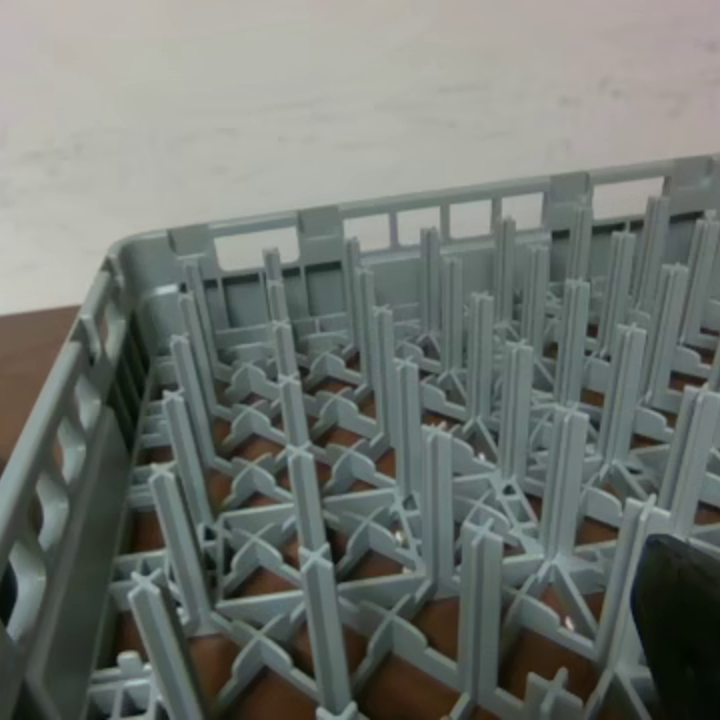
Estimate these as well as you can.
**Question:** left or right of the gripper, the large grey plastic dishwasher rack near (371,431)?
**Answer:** right

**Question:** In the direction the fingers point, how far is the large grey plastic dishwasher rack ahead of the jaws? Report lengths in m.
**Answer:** 0.264 m

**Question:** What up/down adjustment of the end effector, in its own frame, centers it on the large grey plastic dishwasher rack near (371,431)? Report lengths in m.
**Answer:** down 0.130 m

